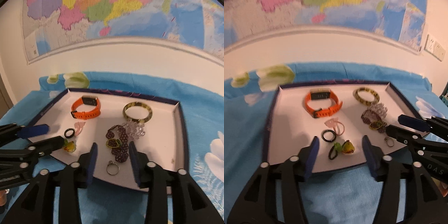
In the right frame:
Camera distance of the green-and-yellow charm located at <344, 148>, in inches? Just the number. 5.8
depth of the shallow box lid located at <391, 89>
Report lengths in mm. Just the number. 272
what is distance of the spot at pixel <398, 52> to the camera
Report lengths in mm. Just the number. 303
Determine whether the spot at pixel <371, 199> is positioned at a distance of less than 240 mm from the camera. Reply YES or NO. YES.
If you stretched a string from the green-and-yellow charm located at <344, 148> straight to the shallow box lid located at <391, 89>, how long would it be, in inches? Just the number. 8.9
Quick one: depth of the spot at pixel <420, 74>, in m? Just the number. 0.389
